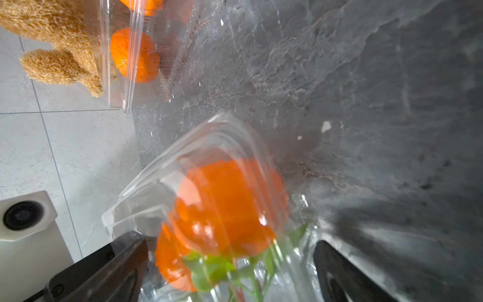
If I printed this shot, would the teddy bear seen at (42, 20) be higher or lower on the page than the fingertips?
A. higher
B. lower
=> A. higher
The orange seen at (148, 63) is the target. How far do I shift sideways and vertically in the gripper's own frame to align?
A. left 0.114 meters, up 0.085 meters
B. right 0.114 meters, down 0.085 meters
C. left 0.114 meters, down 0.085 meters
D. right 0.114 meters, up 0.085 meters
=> A. left 0.114 meters, up 0.085 meters
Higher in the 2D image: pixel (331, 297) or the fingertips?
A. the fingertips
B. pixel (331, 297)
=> A. the fingertips
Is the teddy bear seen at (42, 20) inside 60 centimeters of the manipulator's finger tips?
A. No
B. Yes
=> B. Yes
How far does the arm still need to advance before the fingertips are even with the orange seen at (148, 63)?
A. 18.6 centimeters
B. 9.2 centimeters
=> A. 18.6 centimeters
